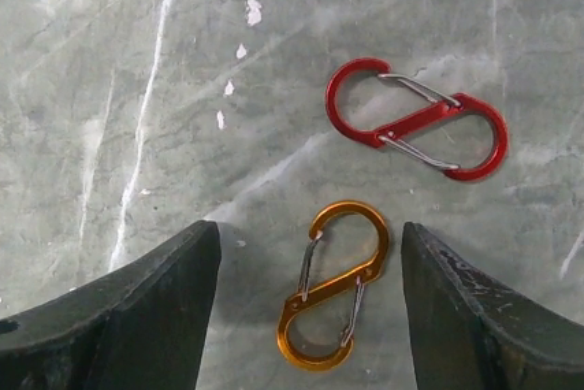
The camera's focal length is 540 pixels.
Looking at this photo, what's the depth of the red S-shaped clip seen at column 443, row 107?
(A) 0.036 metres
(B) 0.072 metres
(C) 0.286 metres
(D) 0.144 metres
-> (D)
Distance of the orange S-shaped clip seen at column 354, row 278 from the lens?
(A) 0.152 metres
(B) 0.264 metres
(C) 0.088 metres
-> (A)
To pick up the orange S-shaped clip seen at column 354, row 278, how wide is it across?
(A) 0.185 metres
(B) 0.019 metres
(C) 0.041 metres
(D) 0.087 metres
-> (B)
